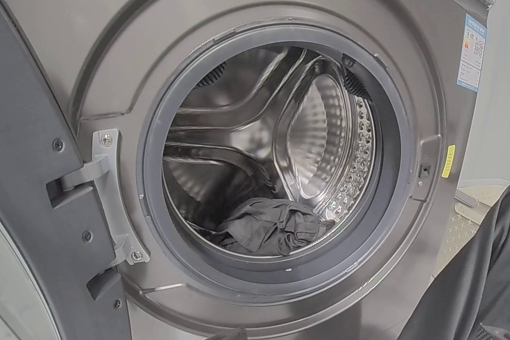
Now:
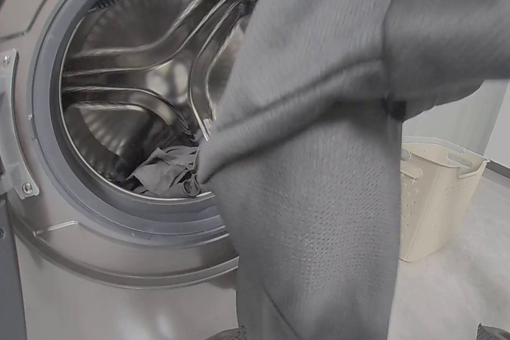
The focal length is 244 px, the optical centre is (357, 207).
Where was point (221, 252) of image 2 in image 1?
[311, 307]
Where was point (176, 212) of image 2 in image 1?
[272, 270]
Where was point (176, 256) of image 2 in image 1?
[273, 311]
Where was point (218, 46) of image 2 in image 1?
[297, 105]
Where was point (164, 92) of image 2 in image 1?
[246, 147]
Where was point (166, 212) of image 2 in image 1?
[262, 270]
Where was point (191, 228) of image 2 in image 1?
[289, 288]
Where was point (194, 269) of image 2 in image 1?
[286, 321]
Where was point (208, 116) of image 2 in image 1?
[288, 168]
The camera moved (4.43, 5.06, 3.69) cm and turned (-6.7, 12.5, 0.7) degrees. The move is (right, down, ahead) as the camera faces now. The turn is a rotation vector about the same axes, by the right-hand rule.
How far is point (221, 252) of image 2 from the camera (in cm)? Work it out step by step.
Match in image 1: (311, 307)
Lens distortion: too large to triangulate
Depth ~ 31.4 cm
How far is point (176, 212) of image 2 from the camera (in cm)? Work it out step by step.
Match in image 1: (272, 270)
Lens distortion: too large to triangulate
Depth ~ 28.8 cm
